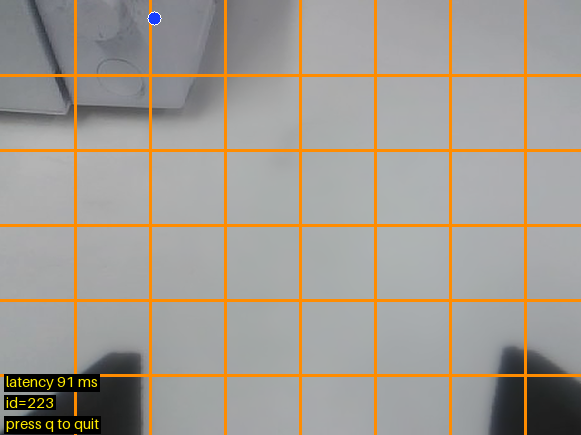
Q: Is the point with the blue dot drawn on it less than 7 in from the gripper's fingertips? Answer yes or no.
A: no
